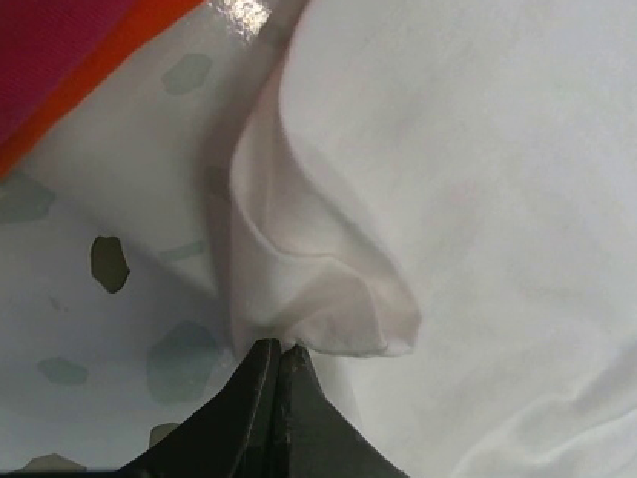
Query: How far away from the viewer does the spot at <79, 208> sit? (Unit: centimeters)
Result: Estimated at 12.9 centimeters.
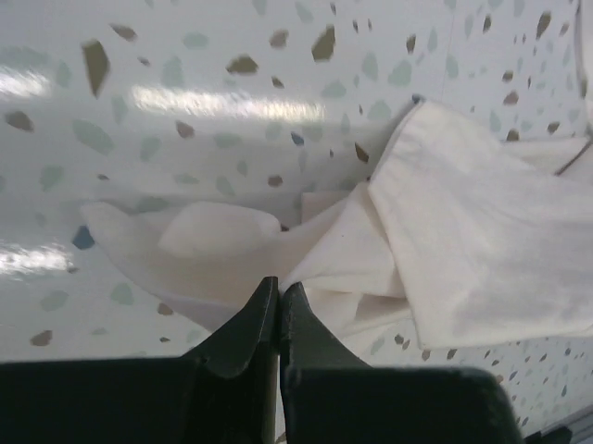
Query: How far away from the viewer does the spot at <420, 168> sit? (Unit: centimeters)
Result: Estimated at 28.4 centimeters.
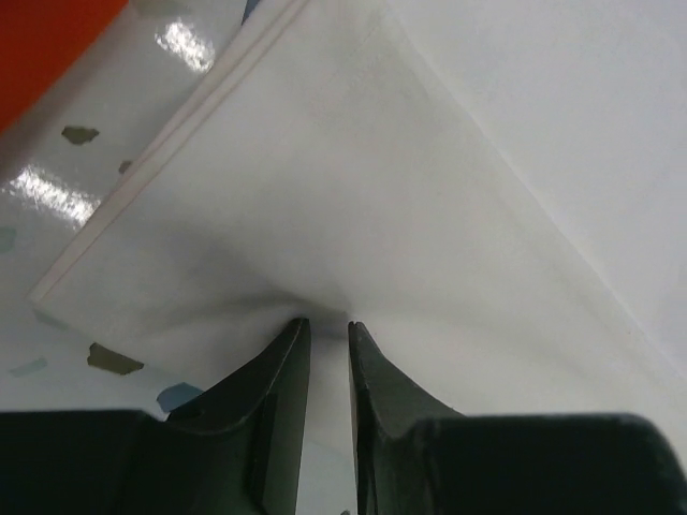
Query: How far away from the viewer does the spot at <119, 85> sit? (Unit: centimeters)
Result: Estimated at 11.6 centimeters.
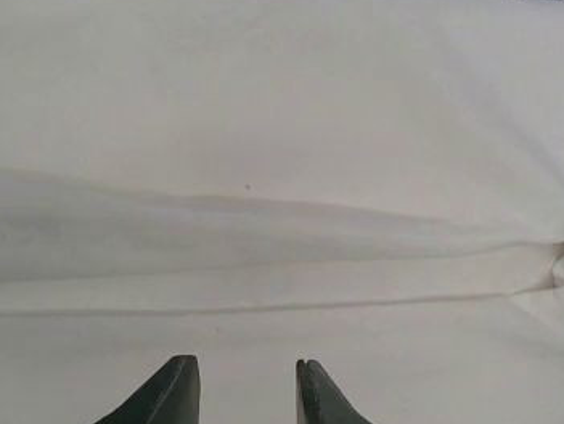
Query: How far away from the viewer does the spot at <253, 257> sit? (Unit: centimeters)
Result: Estimated at 24.5 centimeters.
